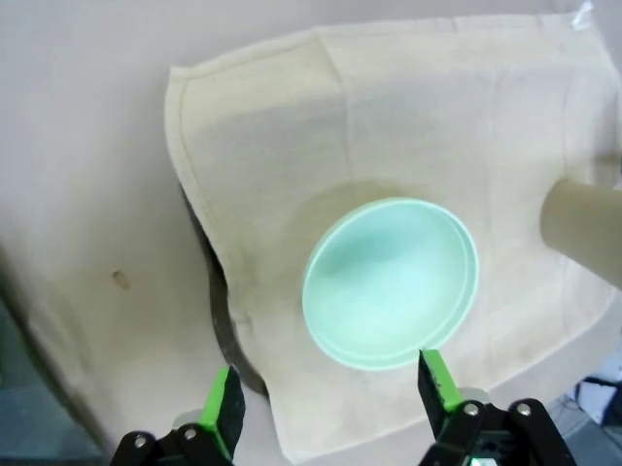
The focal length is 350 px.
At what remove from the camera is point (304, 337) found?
249 millimetres

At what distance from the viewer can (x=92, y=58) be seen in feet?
0.540

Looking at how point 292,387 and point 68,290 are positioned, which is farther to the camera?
point 292,387

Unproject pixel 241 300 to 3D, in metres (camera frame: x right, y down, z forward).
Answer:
(-0.042, 0.040, 0.228)

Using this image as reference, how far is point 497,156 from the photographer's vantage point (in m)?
0.226

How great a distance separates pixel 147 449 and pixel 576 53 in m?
0.372

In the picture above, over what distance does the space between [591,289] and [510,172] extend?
216 millimetres

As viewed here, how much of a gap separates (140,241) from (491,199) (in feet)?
0.809

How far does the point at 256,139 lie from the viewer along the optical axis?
0.652 ft

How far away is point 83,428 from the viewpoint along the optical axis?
23.7 centimetres

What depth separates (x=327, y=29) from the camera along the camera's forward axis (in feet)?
0.649

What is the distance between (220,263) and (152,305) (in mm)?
57

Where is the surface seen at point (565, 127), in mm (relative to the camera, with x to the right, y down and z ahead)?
(220, -96, 230)

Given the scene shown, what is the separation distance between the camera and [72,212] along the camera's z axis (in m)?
0.190

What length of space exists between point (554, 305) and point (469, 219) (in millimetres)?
163

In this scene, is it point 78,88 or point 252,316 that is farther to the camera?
point 252,316

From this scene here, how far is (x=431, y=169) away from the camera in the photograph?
8.77 inches

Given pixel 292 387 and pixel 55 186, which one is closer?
pixel 55 186

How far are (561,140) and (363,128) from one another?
18.2cm

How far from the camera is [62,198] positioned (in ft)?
0.609

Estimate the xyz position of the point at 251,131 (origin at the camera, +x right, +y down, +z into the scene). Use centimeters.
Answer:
(-3.1, -6.3, 19.6)
